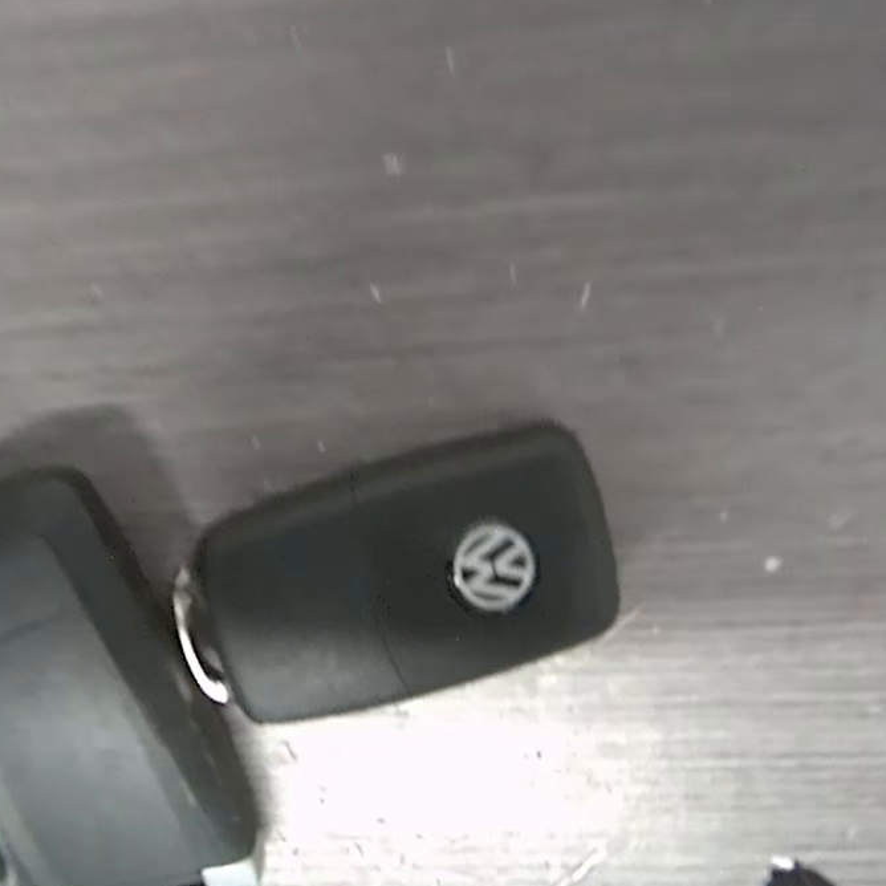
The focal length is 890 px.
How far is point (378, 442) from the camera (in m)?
0.146
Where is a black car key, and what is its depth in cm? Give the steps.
Position in the image: (413, 576)
Opposite edges: (363, 467), (427, 691)
Span in the image = sqrt((427 - 363)^2 + (691 - 467)^2) = 233 px
Physical span: about 3.3 cm
Distance = focal length * physical span / span in the image = 890 * 3.3 / 233 = 12.6 cm
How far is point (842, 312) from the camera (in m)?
0.138
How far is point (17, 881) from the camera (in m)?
0.145
